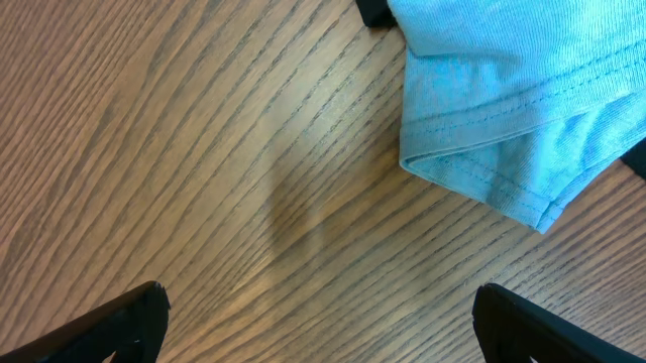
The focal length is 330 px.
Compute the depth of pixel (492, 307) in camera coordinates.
roughly 0.086 m
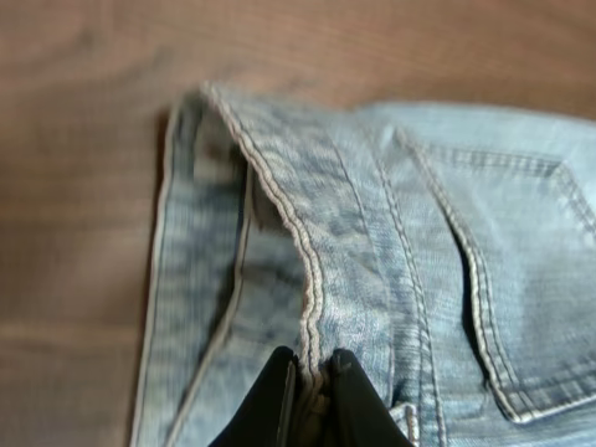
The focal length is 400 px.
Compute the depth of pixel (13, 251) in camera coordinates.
roughly 0.164 m
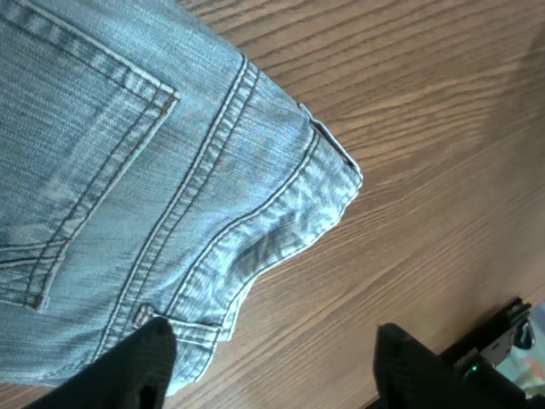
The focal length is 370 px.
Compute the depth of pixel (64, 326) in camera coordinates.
roughly 0.205 m
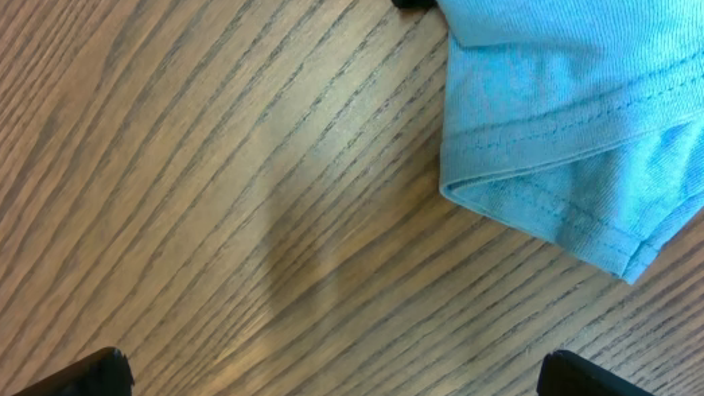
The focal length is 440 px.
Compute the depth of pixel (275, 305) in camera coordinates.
roughly 0.174 m
